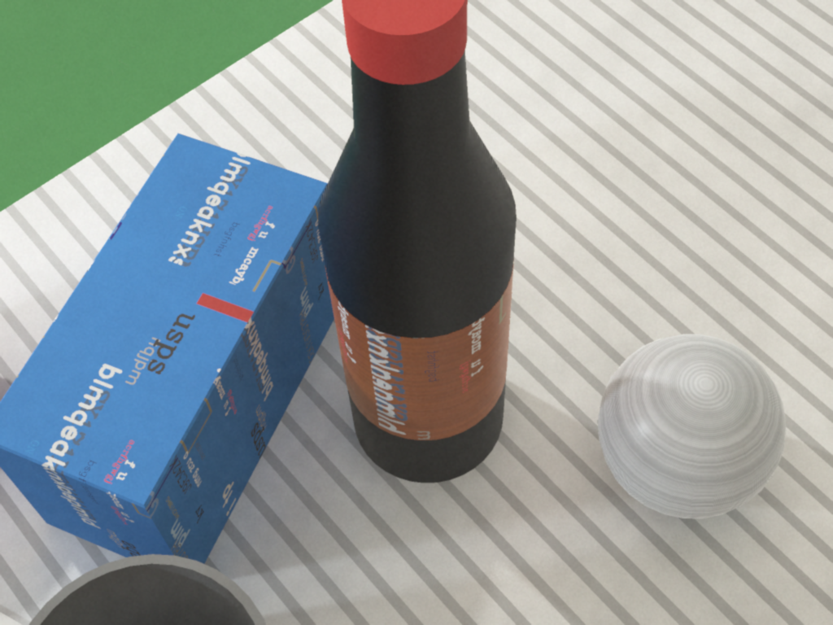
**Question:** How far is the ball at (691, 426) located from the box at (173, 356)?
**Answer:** Around 17.6 centimeters.

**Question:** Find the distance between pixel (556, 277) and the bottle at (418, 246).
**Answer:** About 18.6 centimeters apart.

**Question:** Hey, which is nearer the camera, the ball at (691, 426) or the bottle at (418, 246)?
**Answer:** Pretty sure it's the bottle.

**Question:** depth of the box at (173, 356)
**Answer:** It's about 41.3 centimeters away.

